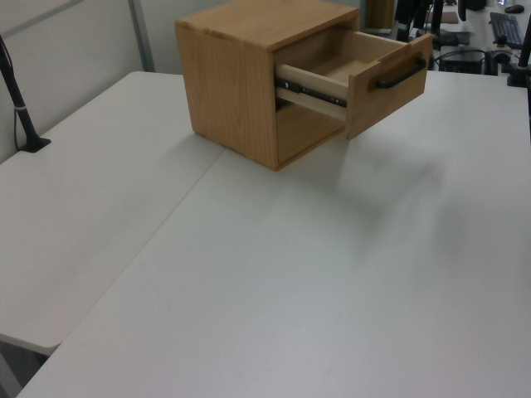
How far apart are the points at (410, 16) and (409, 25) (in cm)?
1.7
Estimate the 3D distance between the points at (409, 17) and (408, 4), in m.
0.03
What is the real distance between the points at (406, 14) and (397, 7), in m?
0.02
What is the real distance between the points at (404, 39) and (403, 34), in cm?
1.2
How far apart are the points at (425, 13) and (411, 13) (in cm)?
9.5
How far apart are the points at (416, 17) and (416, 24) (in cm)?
1.4
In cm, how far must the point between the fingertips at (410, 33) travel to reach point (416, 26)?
4.4
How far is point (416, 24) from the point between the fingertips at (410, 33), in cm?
4.4
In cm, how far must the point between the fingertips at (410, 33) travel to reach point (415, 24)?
4.5
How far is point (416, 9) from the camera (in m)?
0.96
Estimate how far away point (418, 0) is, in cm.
95.8
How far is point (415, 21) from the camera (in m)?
1.06
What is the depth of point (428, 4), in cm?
102.2
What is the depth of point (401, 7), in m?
0.94
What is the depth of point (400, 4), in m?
0.94
